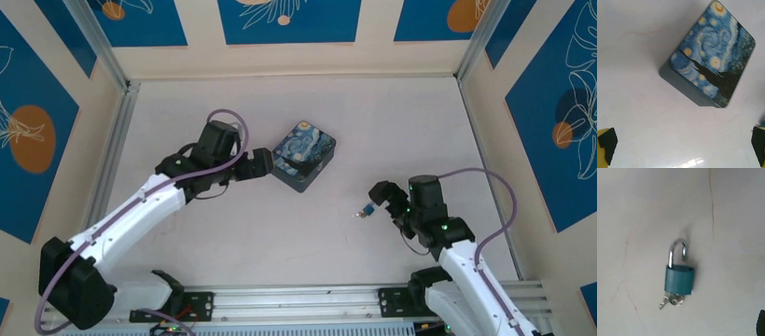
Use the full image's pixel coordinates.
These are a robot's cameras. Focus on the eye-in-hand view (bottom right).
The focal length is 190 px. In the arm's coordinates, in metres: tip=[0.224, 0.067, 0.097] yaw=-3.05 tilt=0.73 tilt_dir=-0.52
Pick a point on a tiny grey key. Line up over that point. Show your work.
Tiny grey key: pixel (673, 300)
Where the gripper would land: (720, 285)
Error right in the picture ≈ -0.042 m
Error up in the picture ≈ -0.019 m
Picture right, in the arm's axes = (cos(yaw), sin(yaw)) = (cos(-3.05), sin(-3.05)) = (-0.996, -0.091)
Picture up, in the arm's axes = (-sin(yaw), cos(yaw)) = (0.091, -0.996)
Move = error right · picture right + error up · picture up = -0.042 · (-0.996, -0.091) + (-0.019) · (0.091, -0.996) = (0.040, 0.023) m
Goal = tip + move = (0.224, 0.067) + (0.040, 0.023) = (0.264, 0.090) m
Distance to move = √(0.040² + 0.023²) = 0.046 m
Lined up before the move (within 0.02 m)? 0.046 ≥ 0.02, so no
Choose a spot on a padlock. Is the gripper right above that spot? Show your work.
Padlock: pixel (679, 278)
Where the gripper would land: (720, 285)
Error right in the picture ≈ -0.030 m
Error up in the picture ≈ 0.006 m
Picture right, in the arm's axes = (cos(yaw), sin(yaw)) = (cos(-3.05), sin(-3.05)) = (-0.996, -0.091)
Picture up, in the arm's axes = (-sin(yaw), cos(yaw)) = (0.091, -0.996)
Move = error right · picture right + error up · picture up = -0.030 · (-0.996, -0.091) + 0.006 · (0.091, -0.996) = (0.030, -0.003) m
Goal = tip + move = (0.224, 0.067) + (0.030, -0.003) = (0.254, 0.064) m
Distance to move = √(0.030² + (-0.003)²) = 0.030 m
Lined up (within 0.02 m)? 0.030 ≥ 0.02, so no
